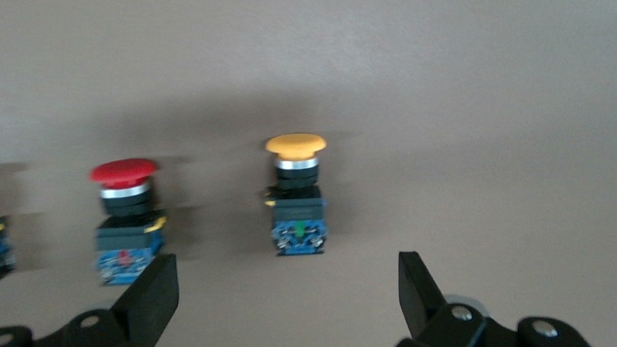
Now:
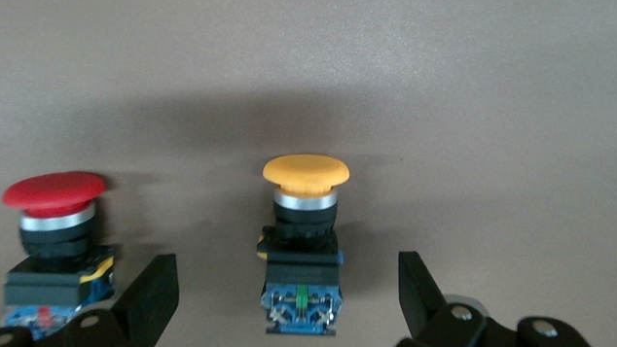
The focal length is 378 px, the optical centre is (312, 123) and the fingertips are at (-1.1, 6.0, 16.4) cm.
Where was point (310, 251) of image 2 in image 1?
[302, 197]
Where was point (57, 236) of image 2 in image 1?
[127, 201]
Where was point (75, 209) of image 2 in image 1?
[137, 183]
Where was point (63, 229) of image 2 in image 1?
[131, 197]
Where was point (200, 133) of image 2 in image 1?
[219, 125]
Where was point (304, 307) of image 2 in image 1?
[301, 236]
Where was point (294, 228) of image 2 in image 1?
[290, 182]
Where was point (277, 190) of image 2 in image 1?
[277, 158]
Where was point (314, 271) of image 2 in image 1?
[306, 210]
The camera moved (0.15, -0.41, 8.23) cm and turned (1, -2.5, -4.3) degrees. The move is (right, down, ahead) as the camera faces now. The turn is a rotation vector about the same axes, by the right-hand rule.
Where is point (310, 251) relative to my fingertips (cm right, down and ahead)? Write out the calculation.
Match in image 1: (302, 197)
Lens distortion: small
Corrected for the turn = (302, 197) rotated by (-1, 2.5, 4.3) degrees = (313, 203)
Parallax in y = 203 - 251 = -48 px
Pixels from centre = 203 - 123 = 80 px
Depth = (focal length × move down - pixels from centre × move ahead) / parallax = (378 × (-0.41) - 80 × 8.23) / (-48) = (-154.98 - 658.4) / (-48) = -813.38 / (-48) = 16.9 cm
Right of the camera = (x - centre x) × depth / focal length = (310 - 312) × 16.9 / 378 = -0.1 cm
Down from the camera = (y - centre y) × depth / focal length = (251 - 123) × 16.9 / 378 = 5.7 cm
Offset = (right, down, depth) - fingertips = (-0.1, 5.7, 16.9) - (-1.1, 6.0, 16.4) = (1.0, -0.3, 0.5) cm
Between the fingers? maybe
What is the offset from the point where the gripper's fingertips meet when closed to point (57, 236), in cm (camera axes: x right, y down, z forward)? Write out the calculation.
Match in image 1: (127, 201)
Lens distortion: small
Corrected for the turn = (127, 201) rotated by (-1, 2.5, 4.3) degrees = (141, 193)
Parallax in x = 141 - 57 = 84 px
Pixels from centre = 141 - 312 = -171 px
Depth = (focal length × move right - pixels from centre × move ahead) / parallax = (378 × 0.15 - (-171) × 8.23) / 84 = (56.7 - (-1407.33)) / 84 = 1464.03 / 84 = 17.4 cm
Right of the camera ≈ -11.9 cm
Down from the camera ≈ 5.3 cm
Offset = (right, down, depth) - fingertips = (-11.9, 5.3, 17.4) - (-1.1, 6.0, 16.4) = (-10.8, -0.7, 1.0) cm
Between the fingers? no
